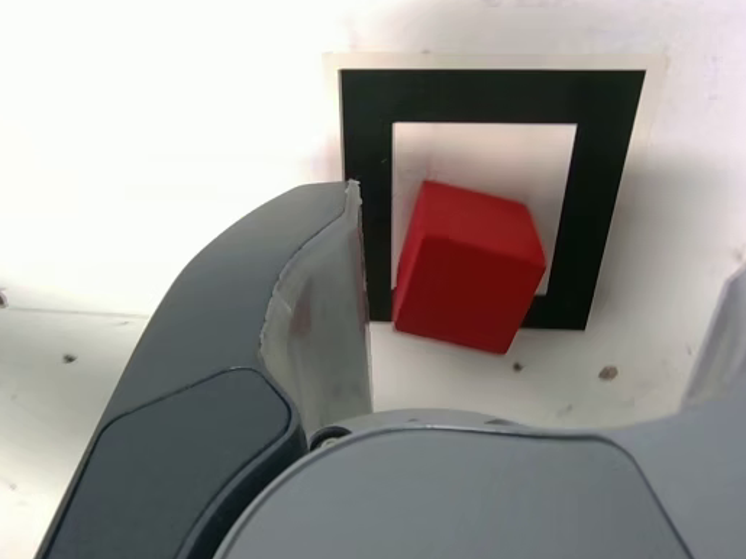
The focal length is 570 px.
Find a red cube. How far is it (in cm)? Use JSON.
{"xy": [474, 261], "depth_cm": 17.4}
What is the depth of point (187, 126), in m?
0.204
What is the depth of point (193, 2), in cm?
18.1
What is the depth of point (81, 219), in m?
0.230
